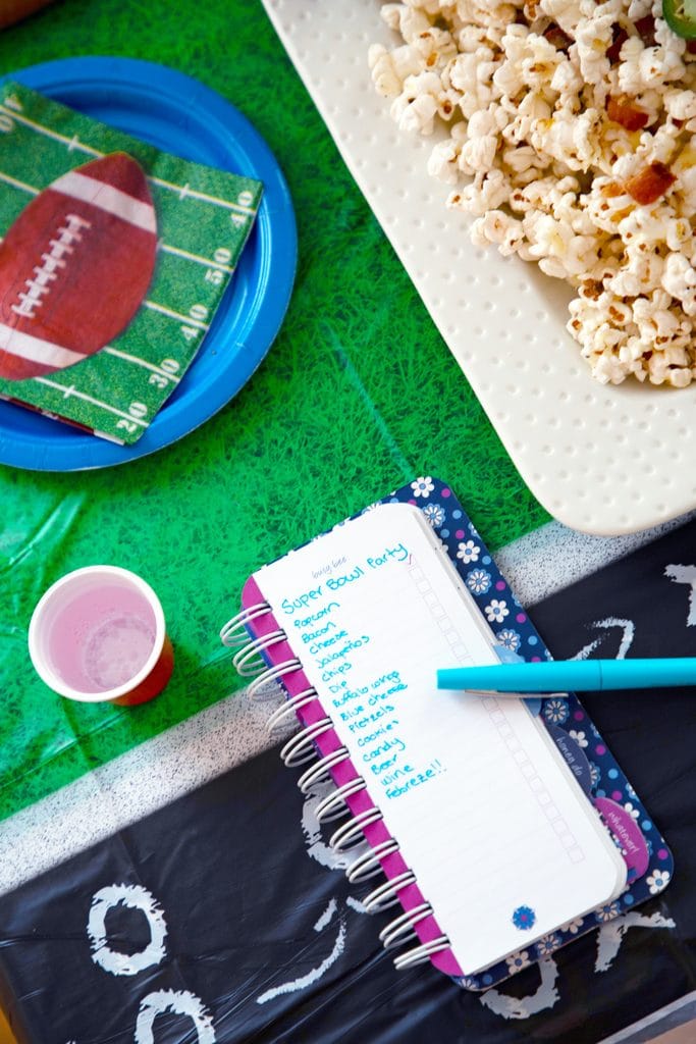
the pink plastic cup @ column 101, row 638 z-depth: 24in
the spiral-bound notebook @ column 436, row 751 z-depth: 23in
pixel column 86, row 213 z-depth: 25in
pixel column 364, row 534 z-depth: 24in
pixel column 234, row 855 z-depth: 23in
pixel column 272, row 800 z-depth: 24in
